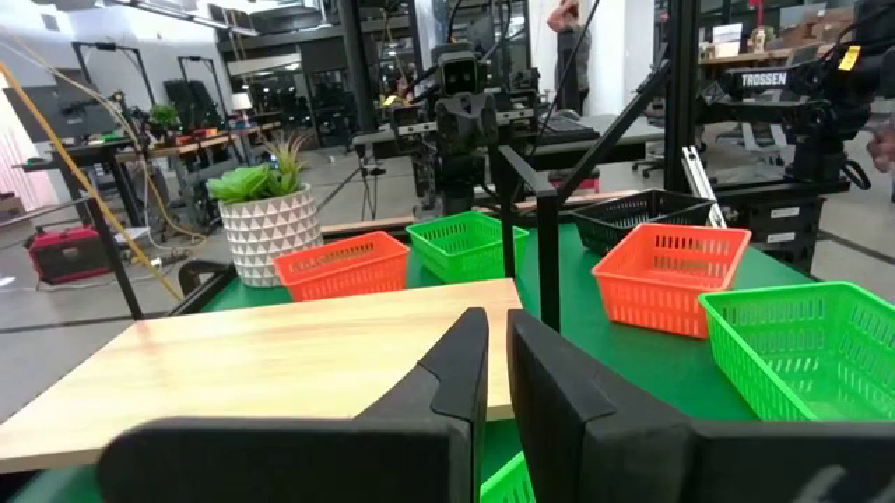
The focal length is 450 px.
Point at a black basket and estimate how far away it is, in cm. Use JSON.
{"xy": [691, 208], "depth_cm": 58.5}
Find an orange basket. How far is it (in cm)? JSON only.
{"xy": [333, 274], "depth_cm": 52.0}
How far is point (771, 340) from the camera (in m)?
0.354
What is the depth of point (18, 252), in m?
3.447
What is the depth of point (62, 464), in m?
0.290
